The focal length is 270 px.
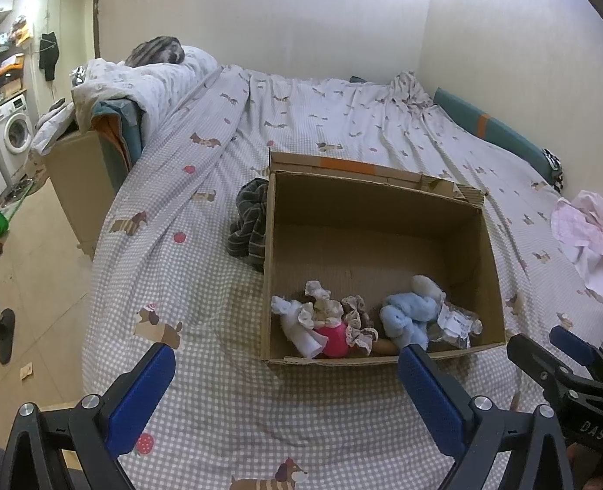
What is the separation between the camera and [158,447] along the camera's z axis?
17.5cm

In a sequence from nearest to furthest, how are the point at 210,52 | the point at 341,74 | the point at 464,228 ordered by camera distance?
the point at 464,228 → the point at 210,52 → the point at 341,74

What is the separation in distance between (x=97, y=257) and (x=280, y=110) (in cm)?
76.8

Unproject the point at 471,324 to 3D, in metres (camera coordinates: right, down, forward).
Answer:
(0.217, 0.095, 0.279)

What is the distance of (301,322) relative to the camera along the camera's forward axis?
0.272 meters

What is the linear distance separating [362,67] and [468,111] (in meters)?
0.748

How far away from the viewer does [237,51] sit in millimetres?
1291

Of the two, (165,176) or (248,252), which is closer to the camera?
(248,252)

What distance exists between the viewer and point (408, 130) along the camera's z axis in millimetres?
956

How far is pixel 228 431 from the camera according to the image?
0.205 meters

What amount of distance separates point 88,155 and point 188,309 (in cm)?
61.7

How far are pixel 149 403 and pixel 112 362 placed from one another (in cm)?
23.8

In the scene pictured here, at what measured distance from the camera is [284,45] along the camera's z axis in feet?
4.309

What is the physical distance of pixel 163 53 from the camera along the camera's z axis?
690 mm

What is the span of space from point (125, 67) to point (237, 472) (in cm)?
99.4

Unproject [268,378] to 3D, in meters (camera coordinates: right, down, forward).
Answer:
(-0.033, 0.135, 0.245)

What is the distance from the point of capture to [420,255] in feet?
1.231

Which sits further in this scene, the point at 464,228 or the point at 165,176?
the point at 165,176

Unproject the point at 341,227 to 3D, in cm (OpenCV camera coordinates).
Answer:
(5.6, -2.4, 36.9)

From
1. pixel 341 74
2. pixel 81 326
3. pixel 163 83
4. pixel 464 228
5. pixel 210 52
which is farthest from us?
pixel 341 74

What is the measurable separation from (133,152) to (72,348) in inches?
29.96

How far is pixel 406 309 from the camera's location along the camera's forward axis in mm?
290

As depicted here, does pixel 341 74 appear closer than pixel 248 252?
No
